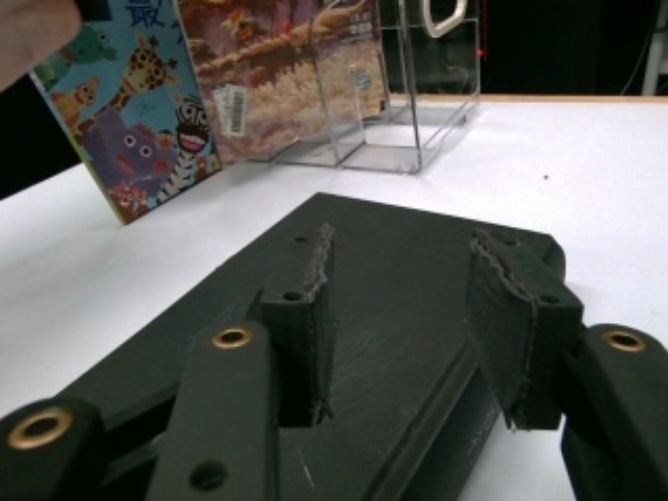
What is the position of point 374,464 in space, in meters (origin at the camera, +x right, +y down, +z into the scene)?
(0.012, 0.063, 0.133)

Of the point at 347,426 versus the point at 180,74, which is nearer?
the point at 347,426

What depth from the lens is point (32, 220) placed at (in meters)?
0.455

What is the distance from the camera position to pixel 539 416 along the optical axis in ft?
0.259

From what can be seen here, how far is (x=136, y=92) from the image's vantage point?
38.7 centimetres

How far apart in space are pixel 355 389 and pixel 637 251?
0.597 ft

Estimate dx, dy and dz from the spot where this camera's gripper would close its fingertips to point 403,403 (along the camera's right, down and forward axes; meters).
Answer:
(0.007, 0.042, 0.036)

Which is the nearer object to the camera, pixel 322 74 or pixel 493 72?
pixel 322 74

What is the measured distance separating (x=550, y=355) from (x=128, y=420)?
0.067m

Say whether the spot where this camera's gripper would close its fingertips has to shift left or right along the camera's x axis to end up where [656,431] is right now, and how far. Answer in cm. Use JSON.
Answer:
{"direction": "right", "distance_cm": 2.2}

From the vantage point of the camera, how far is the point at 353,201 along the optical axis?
0.268 metres

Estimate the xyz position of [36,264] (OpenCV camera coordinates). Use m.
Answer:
(-0.238, 0.011, 0.378)

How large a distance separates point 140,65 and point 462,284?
337mm

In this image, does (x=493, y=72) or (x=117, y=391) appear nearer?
(x=117, y=391)

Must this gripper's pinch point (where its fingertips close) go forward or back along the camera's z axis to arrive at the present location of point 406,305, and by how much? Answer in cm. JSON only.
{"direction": "forward", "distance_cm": 7.4}

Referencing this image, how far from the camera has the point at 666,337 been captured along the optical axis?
0.615 ft

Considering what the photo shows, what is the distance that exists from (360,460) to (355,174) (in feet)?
0.921

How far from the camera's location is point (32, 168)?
2.738ft

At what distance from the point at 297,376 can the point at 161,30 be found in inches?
15.87

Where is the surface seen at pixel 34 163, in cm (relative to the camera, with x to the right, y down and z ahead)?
(-52.9, -15.4, 83.5)

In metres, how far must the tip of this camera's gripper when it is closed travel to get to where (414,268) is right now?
0.095

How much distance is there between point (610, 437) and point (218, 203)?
37.2 cm

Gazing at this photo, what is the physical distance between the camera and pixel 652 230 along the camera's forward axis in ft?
0.805

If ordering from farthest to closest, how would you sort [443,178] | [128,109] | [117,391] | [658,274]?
[128,109]
[443,178]
[658,274]
[117,391]

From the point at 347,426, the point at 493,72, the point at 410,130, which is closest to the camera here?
the point at 347,426

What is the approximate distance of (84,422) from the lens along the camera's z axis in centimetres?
5.9

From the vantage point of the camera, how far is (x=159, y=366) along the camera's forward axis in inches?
7.45
